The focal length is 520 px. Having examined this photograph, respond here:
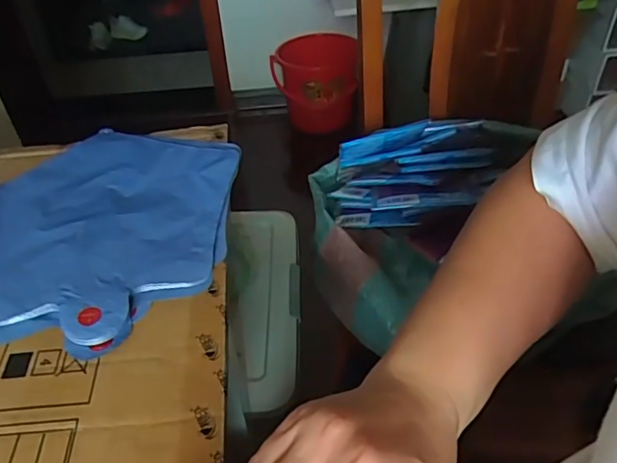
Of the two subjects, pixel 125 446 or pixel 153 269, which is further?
pixel 153 269

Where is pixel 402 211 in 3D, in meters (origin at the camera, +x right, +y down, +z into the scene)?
(0.117, -0.025, 0.655)

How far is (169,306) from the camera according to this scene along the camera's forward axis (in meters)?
0.354

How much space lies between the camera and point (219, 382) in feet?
1.016

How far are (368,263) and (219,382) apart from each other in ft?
1.138

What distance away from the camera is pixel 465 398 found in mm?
276

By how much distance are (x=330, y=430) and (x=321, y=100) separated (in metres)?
1.918

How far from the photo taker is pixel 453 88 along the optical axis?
854mm

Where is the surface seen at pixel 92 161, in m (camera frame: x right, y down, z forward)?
(-0.212, -0.068, 0.493)

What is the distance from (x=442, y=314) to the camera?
297 millimetres

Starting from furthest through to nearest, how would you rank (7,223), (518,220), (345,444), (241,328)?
(241,328) → (7,223) → (518,220) → (345,444)

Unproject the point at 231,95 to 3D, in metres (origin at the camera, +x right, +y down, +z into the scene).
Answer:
(-0.372, -0.653, 2.457)

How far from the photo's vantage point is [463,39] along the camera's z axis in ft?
2.676

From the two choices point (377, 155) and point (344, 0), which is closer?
point (377, 155)

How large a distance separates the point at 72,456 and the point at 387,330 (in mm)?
404

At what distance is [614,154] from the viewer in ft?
0.919

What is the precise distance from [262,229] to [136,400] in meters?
0.761

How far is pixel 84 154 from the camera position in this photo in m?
0.505

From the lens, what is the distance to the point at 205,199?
17.02 inches

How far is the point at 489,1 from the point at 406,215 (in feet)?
1.234

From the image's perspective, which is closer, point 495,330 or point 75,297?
point 495,330

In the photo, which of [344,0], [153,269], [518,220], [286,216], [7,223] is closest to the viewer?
[518,220]

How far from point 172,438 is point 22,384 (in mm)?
106
